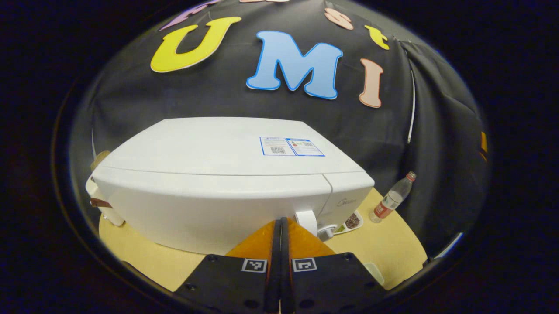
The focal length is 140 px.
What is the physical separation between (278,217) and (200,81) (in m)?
0.488

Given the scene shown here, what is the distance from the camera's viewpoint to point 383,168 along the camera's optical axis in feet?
2.176

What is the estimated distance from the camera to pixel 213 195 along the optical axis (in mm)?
103

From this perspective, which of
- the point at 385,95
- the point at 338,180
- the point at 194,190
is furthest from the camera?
the point at 385,95

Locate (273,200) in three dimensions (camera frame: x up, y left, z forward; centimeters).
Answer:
(-4.1, 0.5, 11.8)

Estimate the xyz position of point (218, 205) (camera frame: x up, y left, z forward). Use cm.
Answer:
(-4.5, 5.3, 10.8)

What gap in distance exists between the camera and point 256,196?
0.367 feet

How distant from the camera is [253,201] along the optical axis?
4.46 inches

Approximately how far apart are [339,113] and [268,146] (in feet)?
1.492

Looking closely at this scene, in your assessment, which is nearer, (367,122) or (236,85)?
(236,85)

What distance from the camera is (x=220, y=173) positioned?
12.3cm

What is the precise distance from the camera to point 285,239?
96 millimetres

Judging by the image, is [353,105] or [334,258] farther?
[353,105]

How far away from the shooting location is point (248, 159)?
153 mm

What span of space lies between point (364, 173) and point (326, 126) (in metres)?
0.411

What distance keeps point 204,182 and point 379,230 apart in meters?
0.508

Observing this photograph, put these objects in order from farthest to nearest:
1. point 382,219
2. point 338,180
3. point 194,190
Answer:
point 382,219 → point 338,180 → point 194,190

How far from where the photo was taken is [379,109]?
52.6 centimetres

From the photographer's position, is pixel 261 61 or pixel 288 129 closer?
pixel 288 129

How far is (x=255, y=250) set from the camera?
80mm

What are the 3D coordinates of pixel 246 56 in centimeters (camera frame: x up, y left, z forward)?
(38.3, 10.9, 32.8)

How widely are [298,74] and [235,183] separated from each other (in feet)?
1.547

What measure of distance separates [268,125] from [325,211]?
0.723 ft
